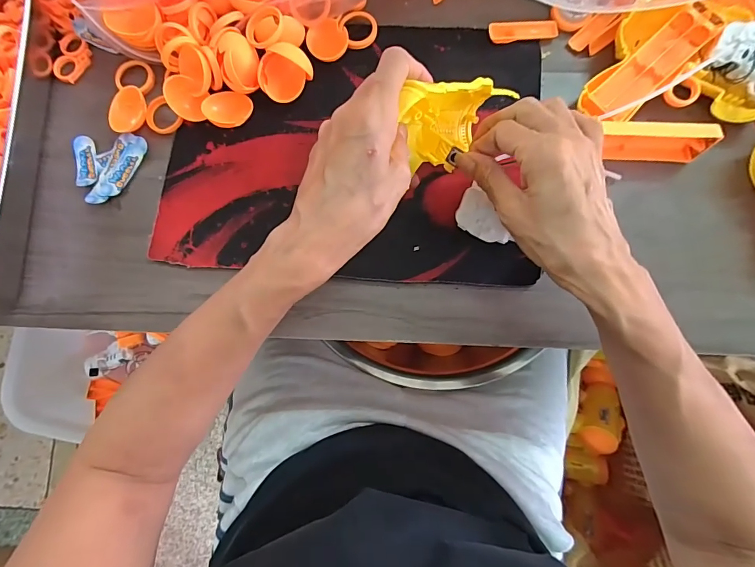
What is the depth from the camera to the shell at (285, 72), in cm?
34.3
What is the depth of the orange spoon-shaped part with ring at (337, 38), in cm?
35.9
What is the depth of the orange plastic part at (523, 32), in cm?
35.3
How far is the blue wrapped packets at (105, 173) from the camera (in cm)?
35.4
